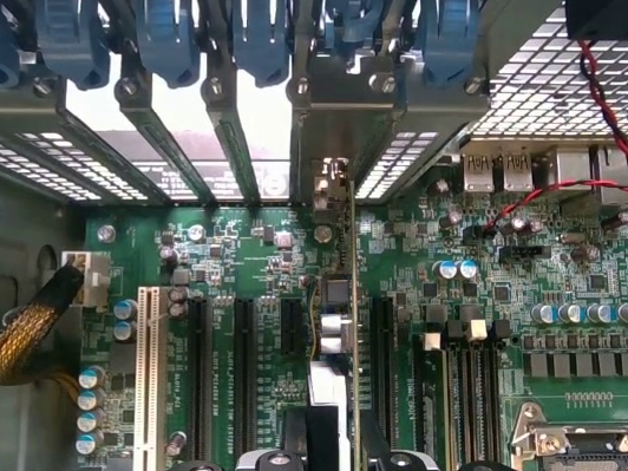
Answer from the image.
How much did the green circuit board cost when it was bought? Can't tell from the photo.
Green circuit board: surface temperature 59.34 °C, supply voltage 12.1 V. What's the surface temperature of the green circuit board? 59.34 °C
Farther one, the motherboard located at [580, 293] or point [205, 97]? the motherboard located at [580, 293]
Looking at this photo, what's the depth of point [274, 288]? ~0.213 metres
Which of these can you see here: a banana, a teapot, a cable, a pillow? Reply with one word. Cable
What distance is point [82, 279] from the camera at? ~0.167 metres
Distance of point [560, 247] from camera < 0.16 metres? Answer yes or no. no
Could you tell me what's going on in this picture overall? The camera looks down into an open computer case with a green circuit board full of slots, connectors and small components. Blue plastic clips line the top above metal slot covers, and a card stands upright near the middle. Gripper parts reach in from the bottom edge, and there are cables at the left and upper right.
